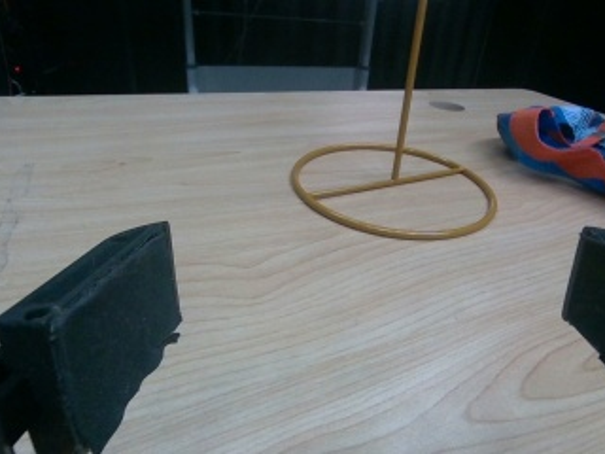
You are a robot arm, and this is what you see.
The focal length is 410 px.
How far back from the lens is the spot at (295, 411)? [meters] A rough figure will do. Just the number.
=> 0.15
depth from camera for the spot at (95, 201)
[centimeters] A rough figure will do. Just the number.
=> 28
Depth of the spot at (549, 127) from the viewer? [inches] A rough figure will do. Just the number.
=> 14
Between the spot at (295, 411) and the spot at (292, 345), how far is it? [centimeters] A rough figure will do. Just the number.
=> 3
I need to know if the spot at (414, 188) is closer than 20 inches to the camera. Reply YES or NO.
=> YES
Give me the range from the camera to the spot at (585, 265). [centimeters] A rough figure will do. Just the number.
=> 8
